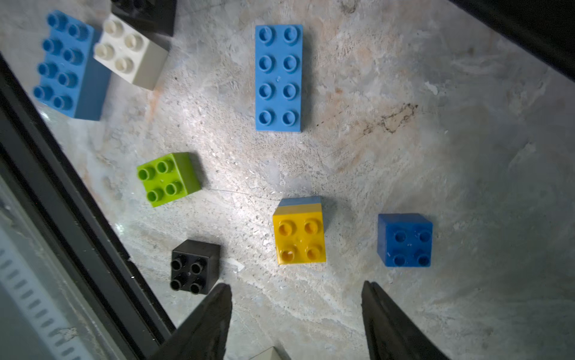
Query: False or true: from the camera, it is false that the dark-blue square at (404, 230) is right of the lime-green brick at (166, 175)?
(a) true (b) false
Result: b
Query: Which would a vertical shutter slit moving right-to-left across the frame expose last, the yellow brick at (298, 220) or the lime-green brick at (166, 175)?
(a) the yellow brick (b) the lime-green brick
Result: b
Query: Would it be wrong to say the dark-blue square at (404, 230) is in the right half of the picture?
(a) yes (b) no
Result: b
